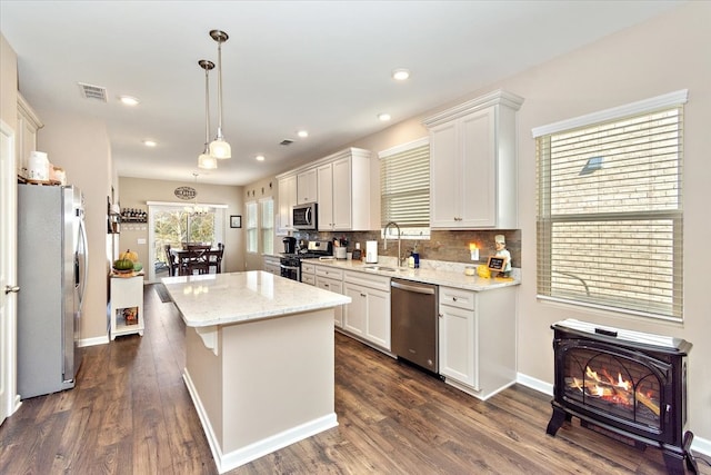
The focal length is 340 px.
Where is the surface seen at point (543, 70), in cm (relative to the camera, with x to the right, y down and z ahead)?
(151, -134, 271)

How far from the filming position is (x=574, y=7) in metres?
2.03

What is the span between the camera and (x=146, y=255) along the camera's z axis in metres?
8.20

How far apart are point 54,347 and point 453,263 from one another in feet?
11.6

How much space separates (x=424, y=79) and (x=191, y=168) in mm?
5723

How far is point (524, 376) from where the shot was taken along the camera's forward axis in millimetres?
2842

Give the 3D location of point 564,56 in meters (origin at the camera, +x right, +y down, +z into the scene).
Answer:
(1.60, -1.38, 2.57)

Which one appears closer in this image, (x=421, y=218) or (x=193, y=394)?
(x=193, y=394)

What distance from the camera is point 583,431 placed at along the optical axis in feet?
7.17

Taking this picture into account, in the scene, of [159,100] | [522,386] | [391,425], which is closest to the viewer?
[391,425]

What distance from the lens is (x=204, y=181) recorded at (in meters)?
8.84

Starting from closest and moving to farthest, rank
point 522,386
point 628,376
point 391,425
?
point 628,376 → point 391,425 → point 522,386

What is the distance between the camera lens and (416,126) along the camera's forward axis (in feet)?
12.6

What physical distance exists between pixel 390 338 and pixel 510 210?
64.6 inches

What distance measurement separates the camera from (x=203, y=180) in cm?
869

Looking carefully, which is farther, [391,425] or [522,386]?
[522,386]

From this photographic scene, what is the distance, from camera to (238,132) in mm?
4523

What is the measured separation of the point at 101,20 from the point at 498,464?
3.55m

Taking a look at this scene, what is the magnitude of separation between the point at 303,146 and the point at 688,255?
4.59 metres

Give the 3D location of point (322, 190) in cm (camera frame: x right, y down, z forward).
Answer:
(-49, -70, 508)

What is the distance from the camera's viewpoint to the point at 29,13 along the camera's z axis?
205 cm

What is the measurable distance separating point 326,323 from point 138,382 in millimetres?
1941

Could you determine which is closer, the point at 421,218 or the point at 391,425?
the point at 391,425
